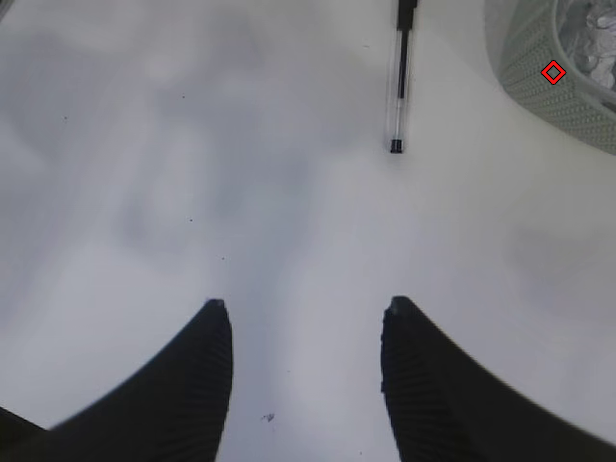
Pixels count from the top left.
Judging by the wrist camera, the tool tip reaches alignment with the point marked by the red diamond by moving up.
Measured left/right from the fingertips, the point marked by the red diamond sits 13.3 centimetres right.
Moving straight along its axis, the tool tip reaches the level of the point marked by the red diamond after 15.3 centimetres.
